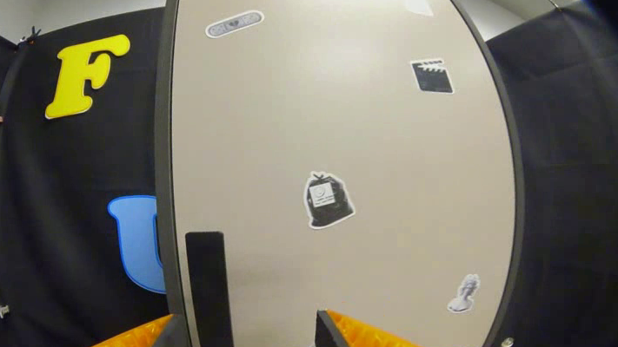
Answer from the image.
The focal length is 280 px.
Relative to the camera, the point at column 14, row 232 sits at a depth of 0.449 metres.
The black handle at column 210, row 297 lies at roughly 0.217 metres from the camera.
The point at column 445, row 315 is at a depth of 0.244 metres.
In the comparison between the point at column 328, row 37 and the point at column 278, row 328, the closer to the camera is the point at column 278, row 328.
